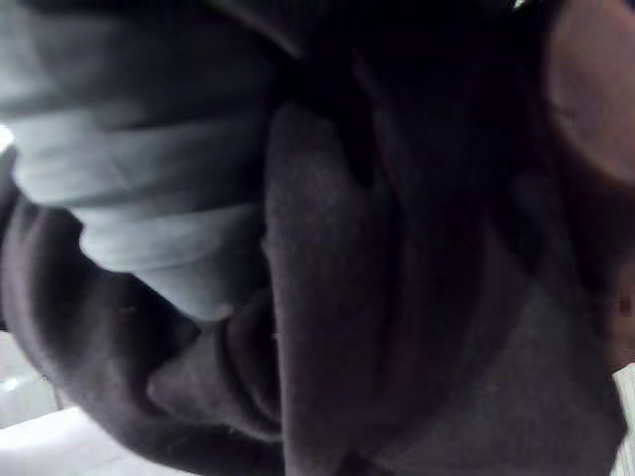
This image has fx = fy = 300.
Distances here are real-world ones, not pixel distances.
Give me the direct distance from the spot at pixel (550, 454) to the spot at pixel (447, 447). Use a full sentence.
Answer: The straight-line distance between the spot at pixel (550, 454) and the spot at pixel (447, 447) is 21 mm.
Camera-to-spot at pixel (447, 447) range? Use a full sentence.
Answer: Looking through the camera, the spot at pixel (447, 447) is about 65 mm away.
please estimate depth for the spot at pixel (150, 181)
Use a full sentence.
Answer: From the lens, the spot at pixel (150, 181) is about 50 mm away.
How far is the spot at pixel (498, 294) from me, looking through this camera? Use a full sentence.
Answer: By my estimate, the spot at pixel (498, 294) is 58 mm from the camera.
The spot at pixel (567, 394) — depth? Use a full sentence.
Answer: The camera is separated from the spot at pixel (567, 394) by 59 mm.
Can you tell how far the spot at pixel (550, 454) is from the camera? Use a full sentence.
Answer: The z-distance from the camera to the spot at pixel (550, 454) is 62 mm.
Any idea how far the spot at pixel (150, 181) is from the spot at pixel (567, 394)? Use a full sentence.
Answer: From the spot at pixel (150, 181) to the spot at pixel (567, 394) it is 89 mm.
